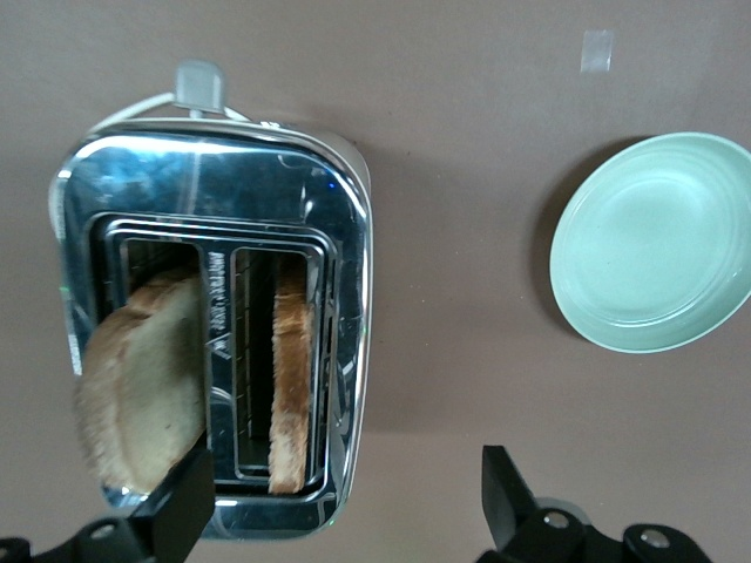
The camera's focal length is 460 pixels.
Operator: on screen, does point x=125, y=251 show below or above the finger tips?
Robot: above
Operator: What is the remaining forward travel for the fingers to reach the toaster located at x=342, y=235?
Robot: 6.0cm
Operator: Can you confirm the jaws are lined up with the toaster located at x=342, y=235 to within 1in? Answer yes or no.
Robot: no
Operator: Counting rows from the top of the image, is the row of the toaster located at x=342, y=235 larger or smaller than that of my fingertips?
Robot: smaller
